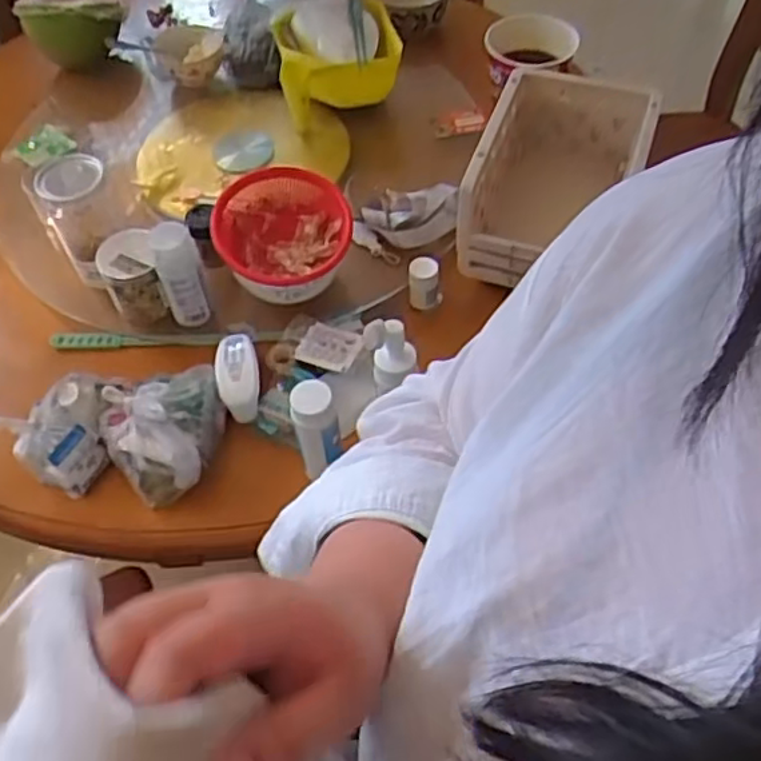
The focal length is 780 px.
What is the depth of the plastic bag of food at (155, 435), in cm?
89.1
